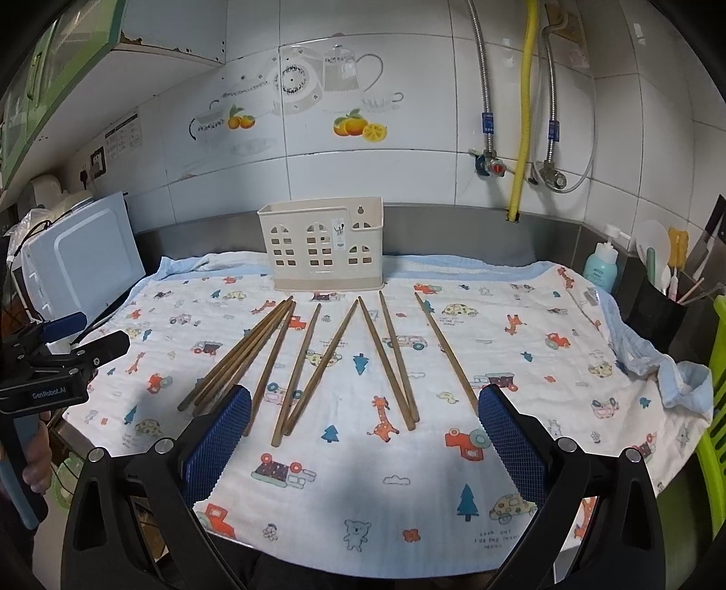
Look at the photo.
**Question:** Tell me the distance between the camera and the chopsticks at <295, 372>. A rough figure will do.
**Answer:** ~309 mm

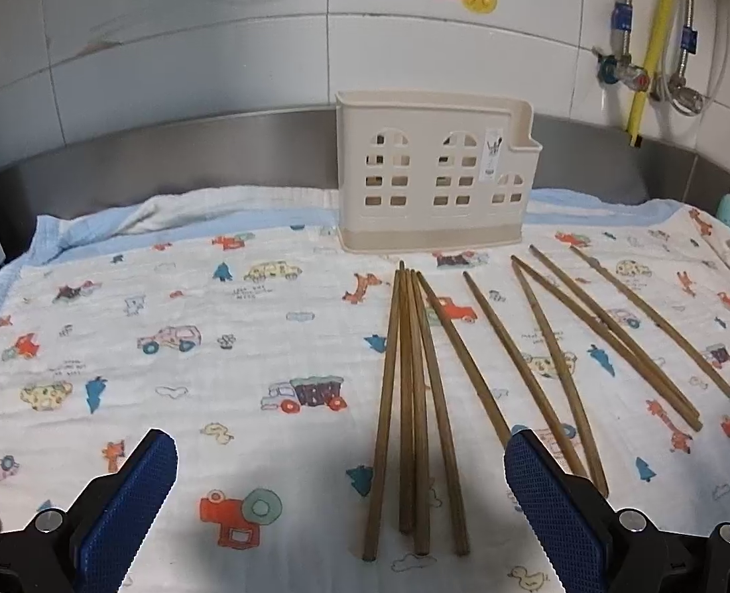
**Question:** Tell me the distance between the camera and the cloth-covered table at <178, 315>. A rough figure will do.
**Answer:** ~306 mm

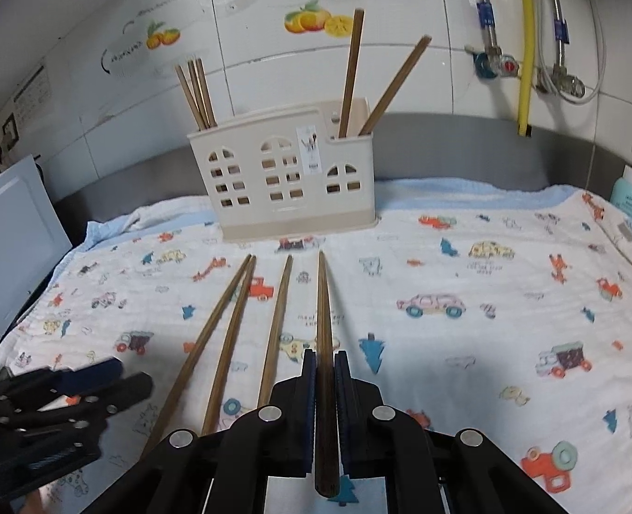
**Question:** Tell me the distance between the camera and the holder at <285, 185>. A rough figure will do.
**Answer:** ~298 mm

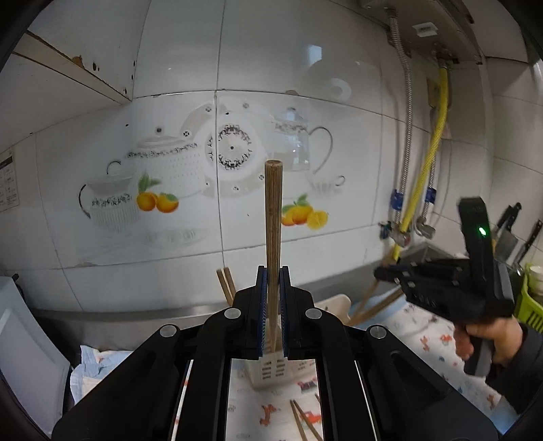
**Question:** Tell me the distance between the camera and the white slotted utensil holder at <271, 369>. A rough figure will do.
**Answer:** ~260 mm

